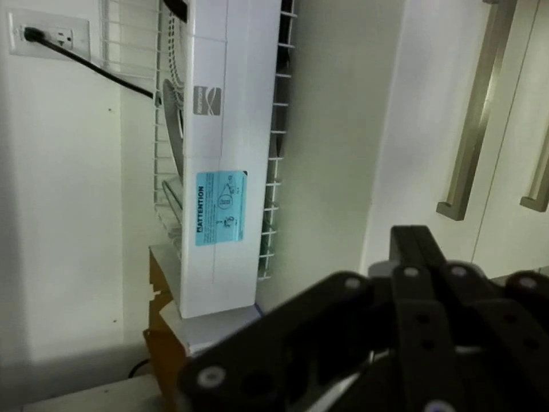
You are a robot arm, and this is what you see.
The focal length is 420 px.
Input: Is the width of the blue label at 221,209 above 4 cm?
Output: yes
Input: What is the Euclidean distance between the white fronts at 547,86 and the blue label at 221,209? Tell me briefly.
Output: I get 43.0 cm.
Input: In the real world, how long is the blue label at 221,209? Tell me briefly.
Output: About 9.5 cm.
